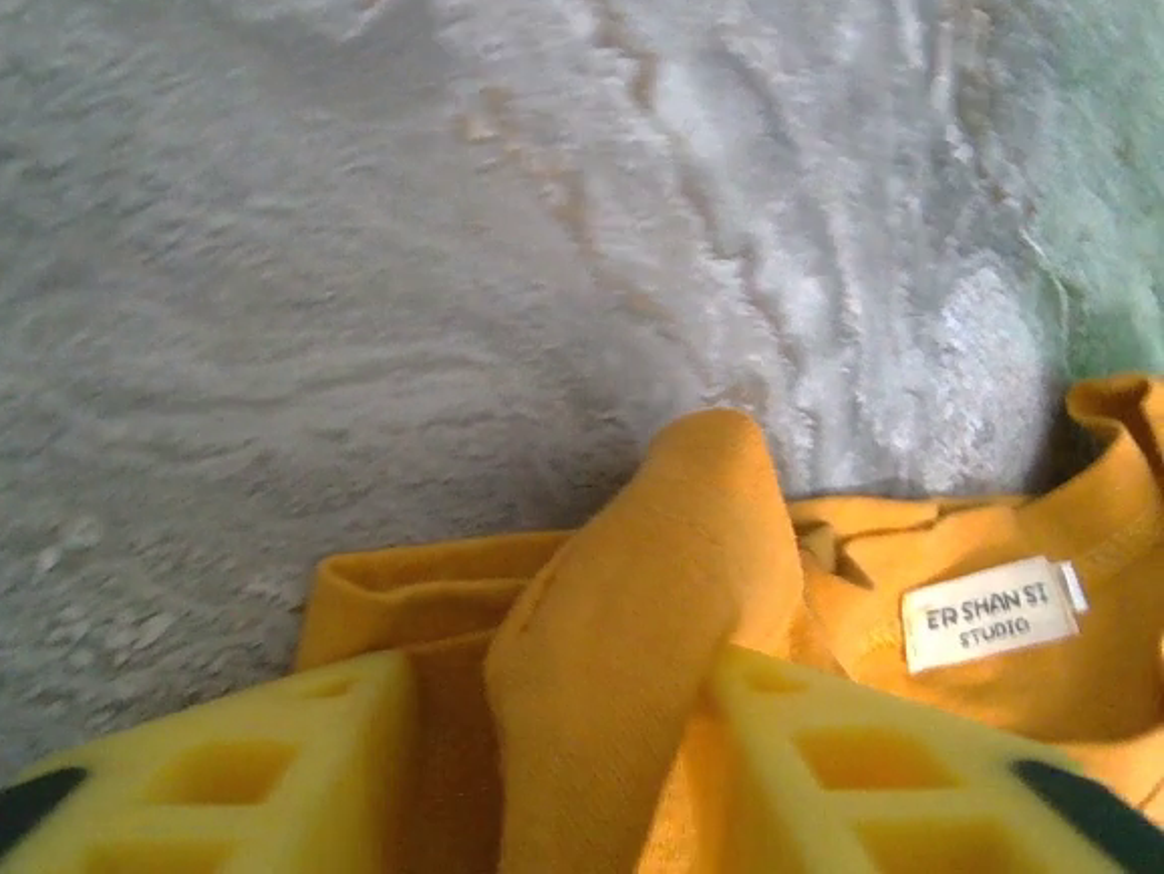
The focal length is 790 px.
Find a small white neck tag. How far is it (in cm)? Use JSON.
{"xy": [1024, 603], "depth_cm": 16.1}
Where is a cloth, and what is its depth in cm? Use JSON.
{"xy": [562, 651], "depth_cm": 8.2}
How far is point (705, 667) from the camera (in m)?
0.083
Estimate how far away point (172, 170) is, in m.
0.070
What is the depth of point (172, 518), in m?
0.076
